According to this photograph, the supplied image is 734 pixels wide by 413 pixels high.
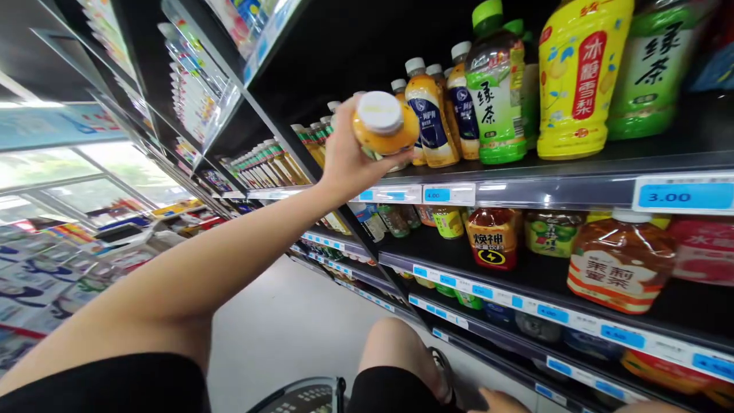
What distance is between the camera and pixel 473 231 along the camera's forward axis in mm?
316

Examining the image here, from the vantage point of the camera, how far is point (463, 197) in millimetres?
211

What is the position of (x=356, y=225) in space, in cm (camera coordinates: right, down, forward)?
(-2.4, 7.1, 54.7)

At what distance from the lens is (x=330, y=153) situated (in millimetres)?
208

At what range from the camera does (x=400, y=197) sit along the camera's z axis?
29.9 cm

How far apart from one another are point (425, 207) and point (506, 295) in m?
0.353

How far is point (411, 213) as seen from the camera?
1.958 feet

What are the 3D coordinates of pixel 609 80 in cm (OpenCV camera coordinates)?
(22.2, -15.8, 11.4)

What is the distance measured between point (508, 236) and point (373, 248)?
15.89 inches

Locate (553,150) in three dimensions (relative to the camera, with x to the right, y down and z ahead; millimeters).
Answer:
(222, -90, 168)

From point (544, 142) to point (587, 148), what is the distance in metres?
0.044

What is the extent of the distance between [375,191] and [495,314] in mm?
567

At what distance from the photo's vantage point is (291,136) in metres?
0.437

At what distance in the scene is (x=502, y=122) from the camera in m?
0.194

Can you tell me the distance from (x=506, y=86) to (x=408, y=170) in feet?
0.929

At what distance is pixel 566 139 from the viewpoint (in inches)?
6.02

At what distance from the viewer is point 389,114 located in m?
0.126

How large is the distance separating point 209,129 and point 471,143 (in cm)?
85.1
